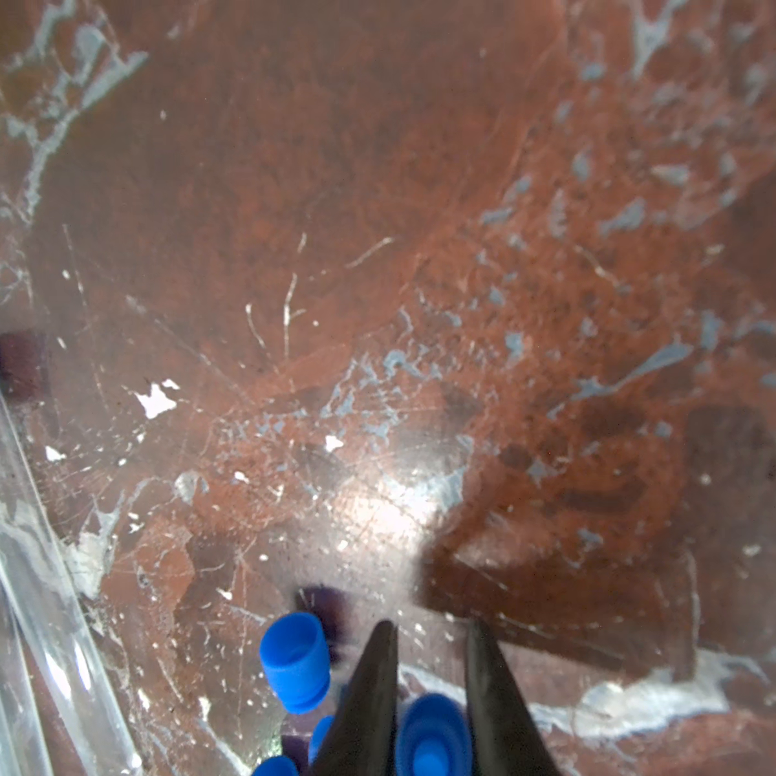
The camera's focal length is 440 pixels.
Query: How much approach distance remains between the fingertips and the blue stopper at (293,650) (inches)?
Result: 0.2 in
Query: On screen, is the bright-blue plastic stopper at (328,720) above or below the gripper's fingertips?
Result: below
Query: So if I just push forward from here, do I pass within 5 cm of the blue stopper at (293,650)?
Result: yes
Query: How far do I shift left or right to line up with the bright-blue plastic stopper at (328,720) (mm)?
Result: left by 16 mm
